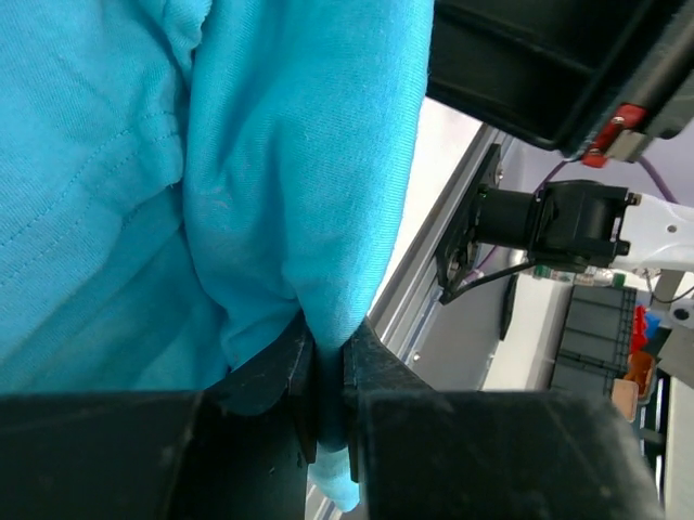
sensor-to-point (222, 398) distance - 7.0 centimetres.
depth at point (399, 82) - 10.0 centimetres.
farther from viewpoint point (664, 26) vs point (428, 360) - Point (428, 360).
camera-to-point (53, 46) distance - 9.3 centimetres.
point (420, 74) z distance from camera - 10.3 centimetres.
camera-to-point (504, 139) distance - 56.2 centimetres.
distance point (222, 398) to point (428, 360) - 41.4 centimetres.
